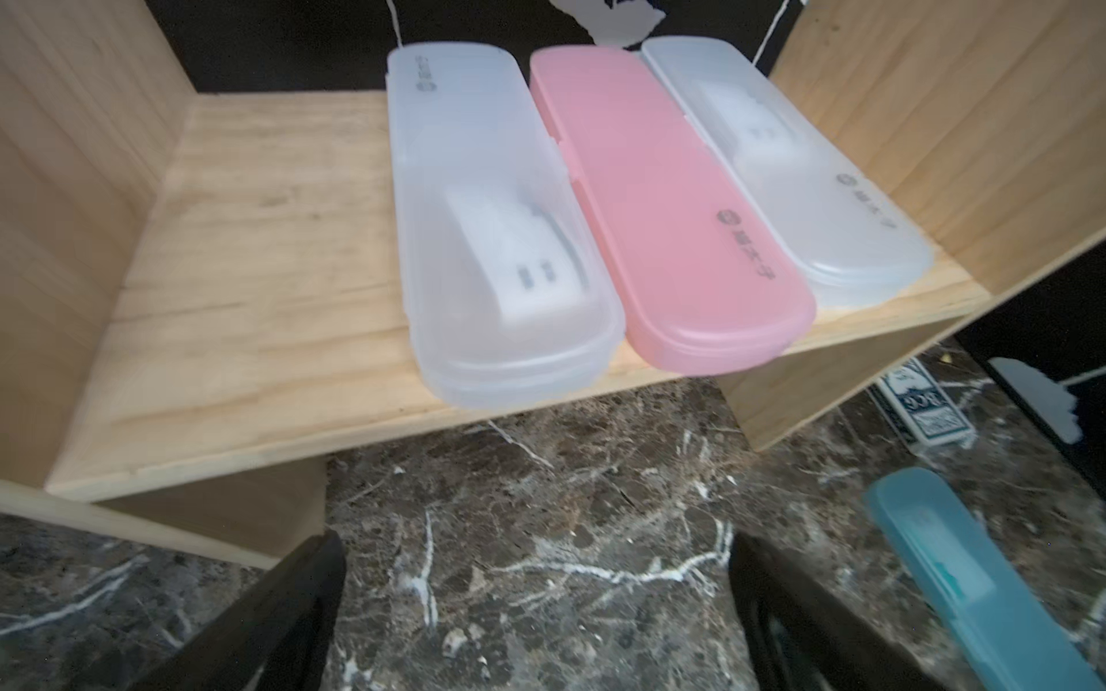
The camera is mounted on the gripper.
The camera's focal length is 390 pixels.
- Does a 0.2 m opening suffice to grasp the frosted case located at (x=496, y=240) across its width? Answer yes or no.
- yes
